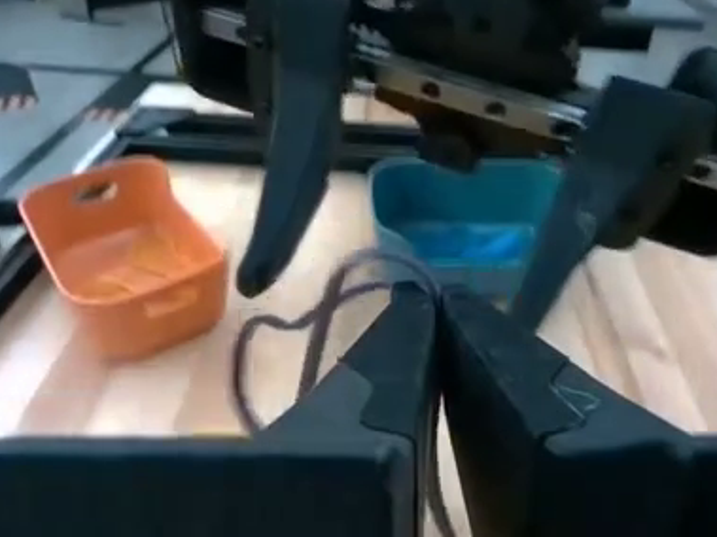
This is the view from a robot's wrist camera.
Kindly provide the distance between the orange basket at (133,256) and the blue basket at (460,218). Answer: 10 inches.
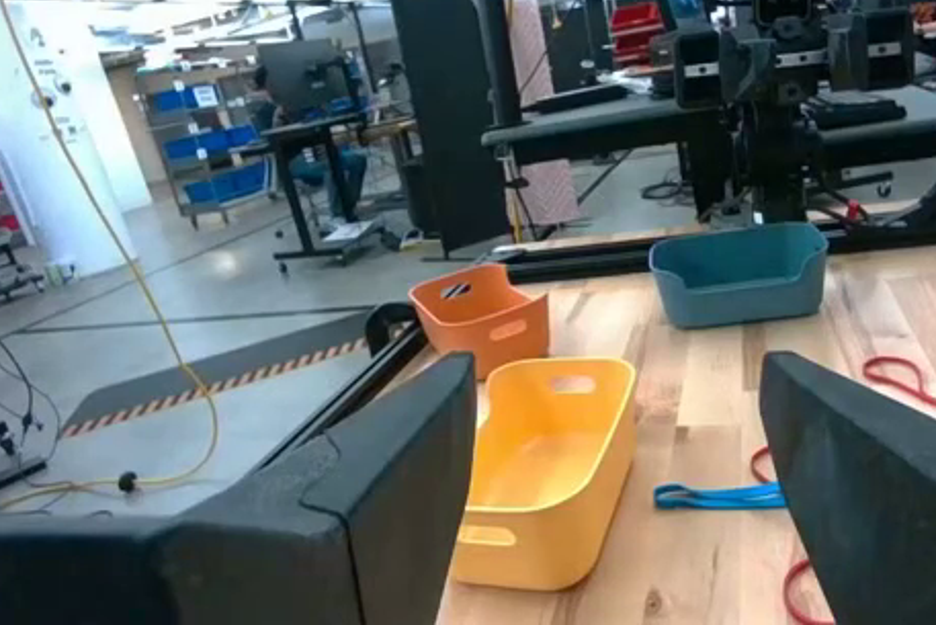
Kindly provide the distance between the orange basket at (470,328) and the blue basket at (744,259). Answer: 11 inches.
